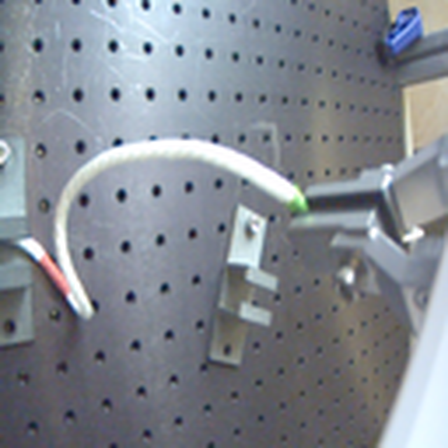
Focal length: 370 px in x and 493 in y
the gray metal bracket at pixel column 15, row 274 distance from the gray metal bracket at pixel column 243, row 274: 15cm
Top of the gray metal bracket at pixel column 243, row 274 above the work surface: 3cm
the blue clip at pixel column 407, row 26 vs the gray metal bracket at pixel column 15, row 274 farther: The blue clip
